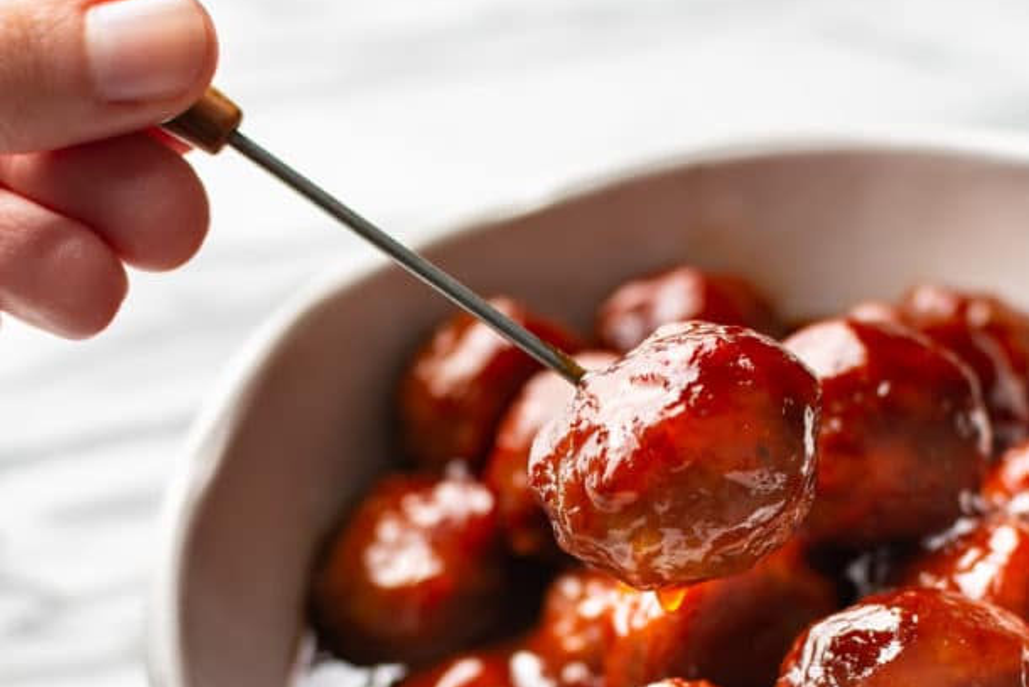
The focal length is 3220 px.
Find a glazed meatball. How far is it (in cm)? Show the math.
Position in the image: (680, 456)
Edge pixels: (554, 527), (817, 384)
Size in the image = √((817 - 554)² + (527 - 384)²) = 299 px
Physical size ≈ 3.1 cm
Depth = focal length × physical size / size in the image = 3220 × 3.1 / 299 = 33.4 cm
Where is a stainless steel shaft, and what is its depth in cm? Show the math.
Position in the image: (409, 260)
Edge pixels: (231, 134), (579, 377)
Size in the image = √((579 - 231)² + (377 - 134)²) = 424 px
Physical size ≈ 4.5 cm
Depth = focal length × physical size / size in the image = 3220 × 4.5 / 424 = 34.2 cm
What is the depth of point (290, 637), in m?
0.413
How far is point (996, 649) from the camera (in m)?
0.346
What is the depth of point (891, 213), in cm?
43.8
